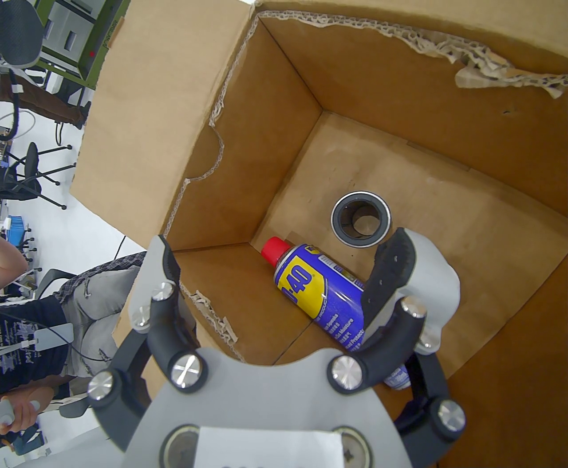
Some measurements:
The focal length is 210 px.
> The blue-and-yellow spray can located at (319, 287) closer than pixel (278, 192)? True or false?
True.
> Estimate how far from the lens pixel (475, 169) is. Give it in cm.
19.1 cm.
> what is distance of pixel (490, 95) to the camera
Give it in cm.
9.9 cm.
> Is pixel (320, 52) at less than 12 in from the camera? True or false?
True.
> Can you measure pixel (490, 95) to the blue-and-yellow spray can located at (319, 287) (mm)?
186 mm.
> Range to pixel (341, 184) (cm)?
26.2 cm.
